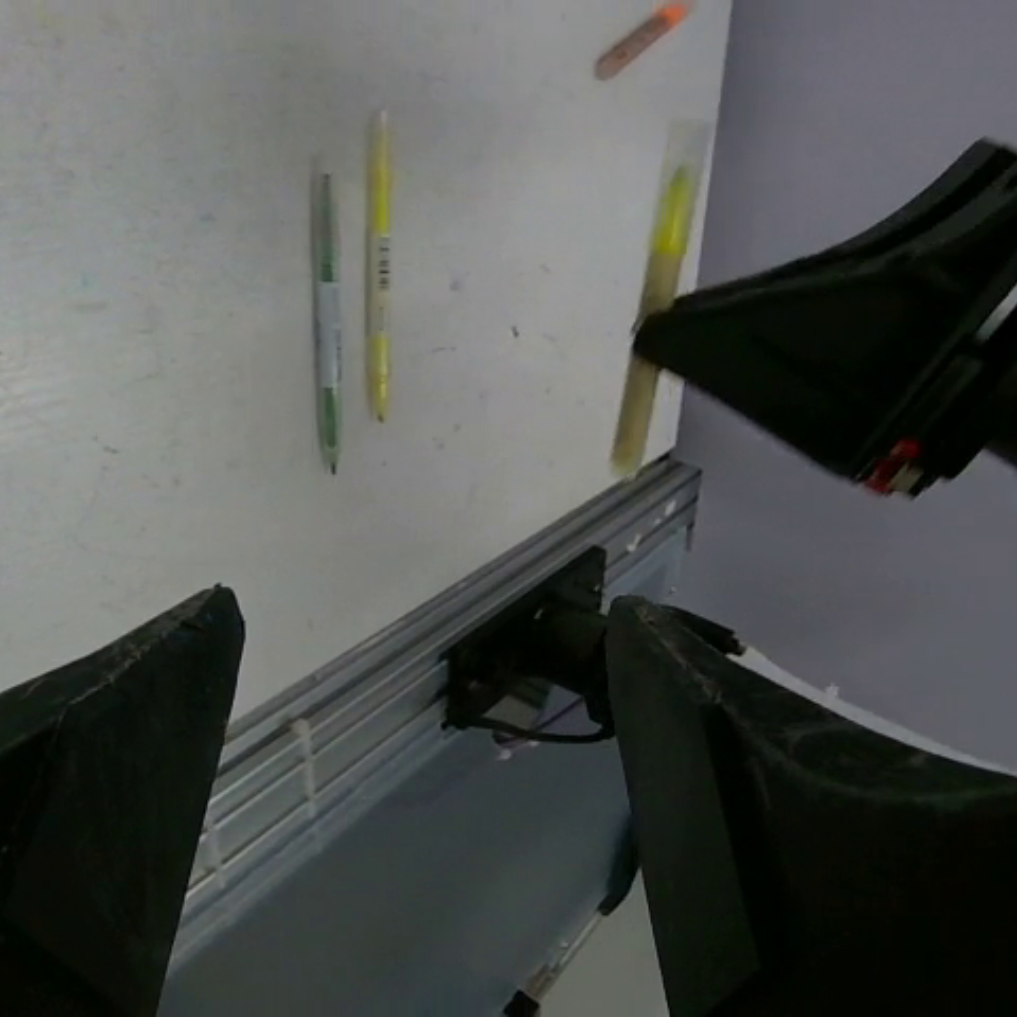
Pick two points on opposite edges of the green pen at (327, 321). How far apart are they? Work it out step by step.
Actual span ≈ 13.4 cm
Endpoints: (327, 172), (327, 465)
Apparent span = 465 − 172 = 293 px
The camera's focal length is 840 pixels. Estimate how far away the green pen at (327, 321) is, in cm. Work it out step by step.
Distance from the camera = focal length × actual span ÷ apparent span = 840 × 13.4 ÷ 293 = 38.4 cm
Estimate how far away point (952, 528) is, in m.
0.70
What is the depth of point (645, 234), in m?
0.61
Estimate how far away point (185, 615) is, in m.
0.13
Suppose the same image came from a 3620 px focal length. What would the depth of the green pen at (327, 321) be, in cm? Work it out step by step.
Distance from the camera = focal length × actual span ÷ apparent span = 3620 × 13.4 ÷ 293 = 165.6 cm
